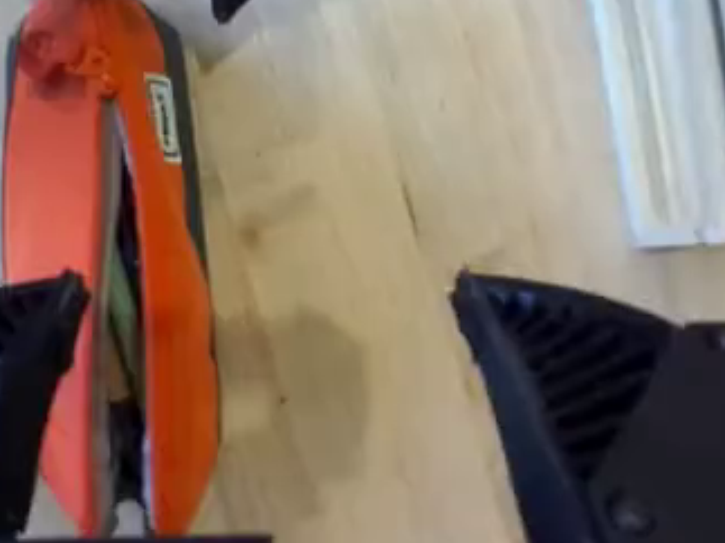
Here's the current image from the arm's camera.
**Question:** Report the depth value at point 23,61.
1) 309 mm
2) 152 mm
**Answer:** 1) 309 mm

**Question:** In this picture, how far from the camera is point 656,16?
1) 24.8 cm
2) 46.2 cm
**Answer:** 2) 46.2 cm

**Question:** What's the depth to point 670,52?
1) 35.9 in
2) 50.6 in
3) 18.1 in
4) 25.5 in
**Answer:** 3) 18.1 in

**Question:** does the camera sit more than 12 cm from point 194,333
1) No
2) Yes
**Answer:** 2) Yes

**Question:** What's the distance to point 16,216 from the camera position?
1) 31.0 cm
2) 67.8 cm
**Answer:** 1) 31.0 cm

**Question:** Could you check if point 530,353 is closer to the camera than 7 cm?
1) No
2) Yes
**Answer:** 1) No

